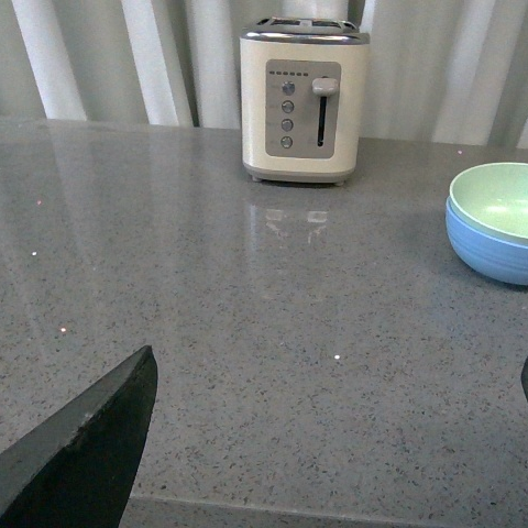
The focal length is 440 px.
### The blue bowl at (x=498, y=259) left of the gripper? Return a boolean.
False

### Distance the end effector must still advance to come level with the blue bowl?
Roughly 0.247 m.

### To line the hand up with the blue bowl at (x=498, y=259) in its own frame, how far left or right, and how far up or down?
0.164 m right, then 0.107 m down.

